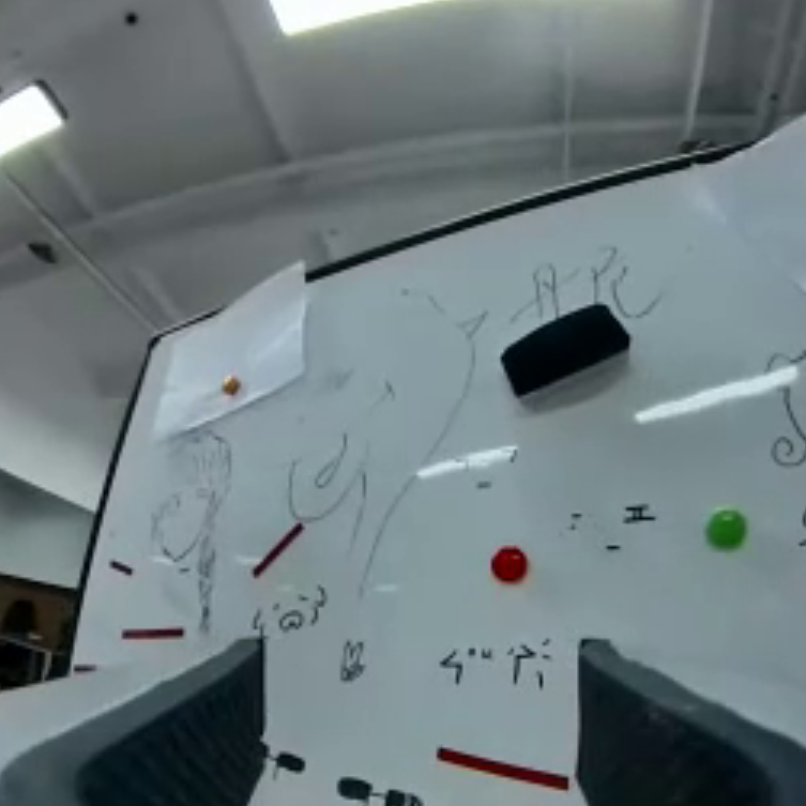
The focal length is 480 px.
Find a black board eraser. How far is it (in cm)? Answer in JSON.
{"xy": [586, 338], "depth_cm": 41.3}
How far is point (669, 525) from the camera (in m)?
0.344
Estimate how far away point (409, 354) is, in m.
0.544
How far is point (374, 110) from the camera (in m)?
2.243
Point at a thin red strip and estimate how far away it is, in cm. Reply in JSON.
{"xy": [515, 772], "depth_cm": 30.6}
